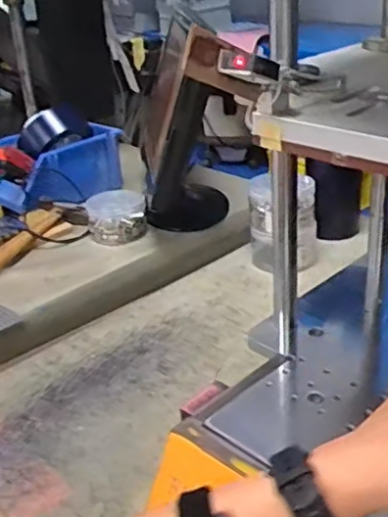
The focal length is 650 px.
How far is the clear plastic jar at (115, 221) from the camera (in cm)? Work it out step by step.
Edge pixels: (83, 207), (145, 207)
True size ≈ 10.7 cm
Size in pixels = 145 - 83 = 62 px
Distance = focal length × true size / size in pixels = 650 × 10.7 / 62 = 112.2 cm
